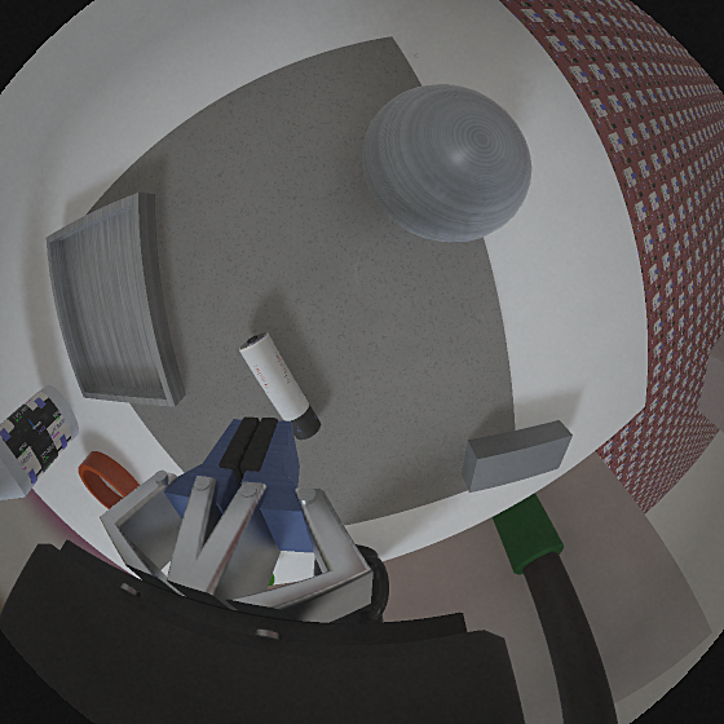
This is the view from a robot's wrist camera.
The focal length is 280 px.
### Depth of the ball located at <446, 163> from the viewer?
A. 137 mm B. 63 mm C. 14 mm D. 29 mm
B

### From where this photo was taken, how far away is the block located at <515, 455>?
A. 1263 mm B. 172 mm C. 650 mm D. 335 mm
B

### need distance the surface at <47, 367> to the tray located at <114, 304>
A. 160 mm B. 73 mm C. 108 mm D. 238 mm
A

### what's the real distance the block located at <515, 455> to the ball located at <446, 163>
A. 127 mm B. 186 mm C. 271 mm
B

### Can you tell how far the battery located at <279, 385> is from the camera?
A. 1338 mm B. 304 mm C. 145 mm D. 638 mm
C

### At what distance from the camera does the surface at <47, 367> appear?
A. 73 mm B. 105 mm C. 152 mm
C

### I'd like the distance from the camera to the tray located at <114, 304>.
A. 246 mm B. 456 mm C. 71 mm D. 132 mm
D

